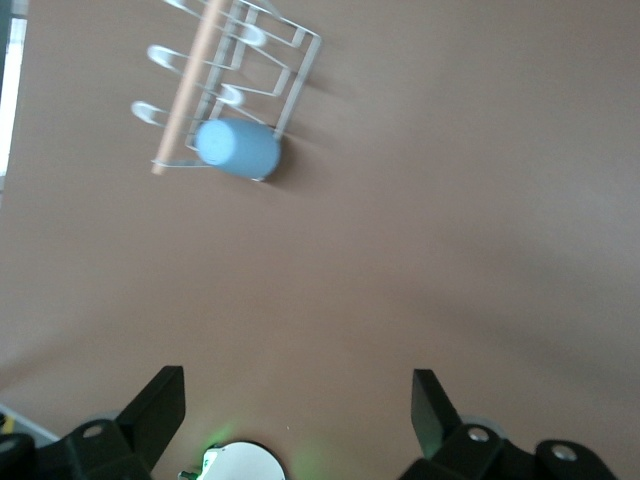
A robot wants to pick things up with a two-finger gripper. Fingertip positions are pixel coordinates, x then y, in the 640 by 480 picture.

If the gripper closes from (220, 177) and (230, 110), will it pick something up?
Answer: Yes

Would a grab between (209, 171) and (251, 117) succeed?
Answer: Yes

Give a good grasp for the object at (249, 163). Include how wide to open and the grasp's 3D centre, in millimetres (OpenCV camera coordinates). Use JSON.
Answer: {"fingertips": [[225, 181], [235, 109]], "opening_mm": 87, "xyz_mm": [-114, -121, 479]}

